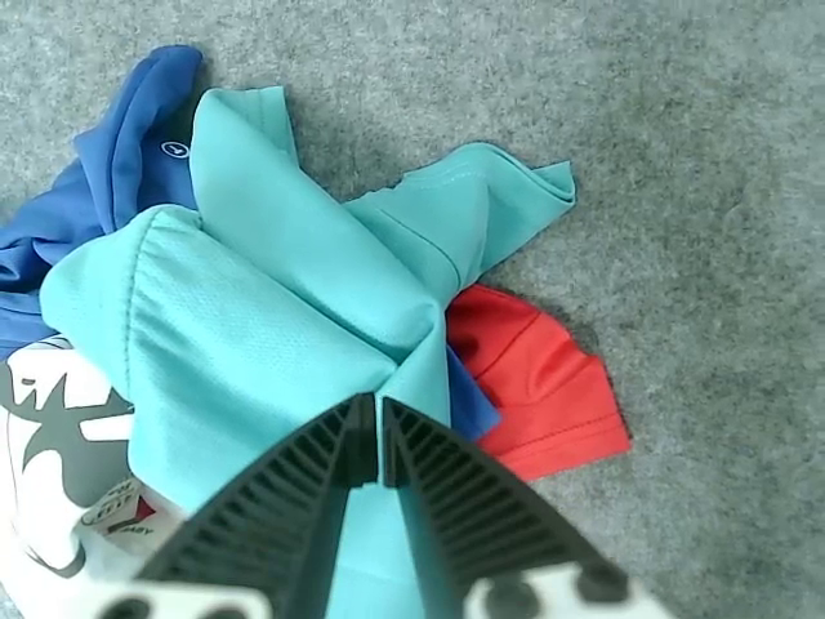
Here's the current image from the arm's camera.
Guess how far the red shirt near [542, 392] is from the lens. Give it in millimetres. 250
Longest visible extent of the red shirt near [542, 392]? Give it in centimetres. 8.2
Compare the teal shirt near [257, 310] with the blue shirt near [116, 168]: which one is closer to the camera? teal shirt
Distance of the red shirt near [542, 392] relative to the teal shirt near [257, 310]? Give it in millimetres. 134
